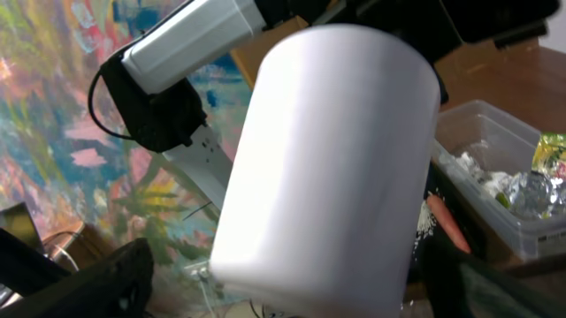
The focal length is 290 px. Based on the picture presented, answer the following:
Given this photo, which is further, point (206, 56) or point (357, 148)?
point (206, 56)

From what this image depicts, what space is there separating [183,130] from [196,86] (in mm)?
679

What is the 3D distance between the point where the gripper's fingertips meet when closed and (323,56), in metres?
0.071

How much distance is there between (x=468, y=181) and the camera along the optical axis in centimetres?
45.8

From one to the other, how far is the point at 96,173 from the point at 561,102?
157.1cm

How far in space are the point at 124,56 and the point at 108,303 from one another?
1.045ft

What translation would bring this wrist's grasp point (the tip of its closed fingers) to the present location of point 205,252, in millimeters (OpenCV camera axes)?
(-386, 455, 1388)

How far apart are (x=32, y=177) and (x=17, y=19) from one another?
717 millimetres

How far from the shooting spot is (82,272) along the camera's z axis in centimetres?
6.9

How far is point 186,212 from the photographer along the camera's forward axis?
1.350m

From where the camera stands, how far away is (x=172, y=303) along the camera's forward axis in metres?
1.730

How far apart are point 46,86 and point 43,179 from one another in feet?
1.620

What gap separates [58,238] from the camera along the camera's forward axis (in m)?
1.385

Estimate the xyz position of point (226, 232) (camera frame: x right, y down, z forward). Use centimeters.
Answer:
(-1.8, 2.5, 9.7)

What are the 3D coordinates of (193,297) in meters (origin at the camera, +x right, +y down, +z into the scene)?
(-0.513, 0.824, 1.682)

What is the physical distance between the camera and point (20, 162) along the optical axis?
49.59 inches

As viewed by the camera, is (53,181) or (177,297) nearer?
(53,181)

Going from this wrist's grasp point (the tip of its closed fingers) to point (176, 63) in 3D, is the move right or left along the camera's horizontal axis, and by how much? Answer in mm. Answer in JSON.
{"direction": "left", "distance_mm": 113}

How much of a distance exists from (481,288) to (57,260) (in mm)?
1643

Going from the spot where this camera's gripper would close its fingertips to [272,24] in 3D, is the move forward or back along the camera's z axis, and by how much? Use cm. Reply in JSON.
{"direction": "forward", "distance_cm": 16.5}

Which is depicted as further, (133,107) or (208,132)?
(208,132)

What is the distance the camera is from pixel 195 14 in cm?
27.6

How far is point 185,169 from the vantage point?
0.414 meters

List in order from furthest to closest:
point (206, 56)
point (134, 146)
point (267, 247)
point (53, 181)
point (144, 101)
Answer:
point (53, 181) > point (134, 146) > point (144, 101) > point (206, 56) > point (267, 247)

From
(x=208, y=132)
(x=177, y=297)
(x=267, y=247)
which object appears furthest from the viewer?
(x=177, y=297)

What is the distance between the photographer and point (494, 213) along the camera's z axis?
16.31 inches

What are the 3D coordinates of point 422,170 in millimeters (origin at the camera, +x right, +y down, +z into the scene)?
(49, 5, 100)
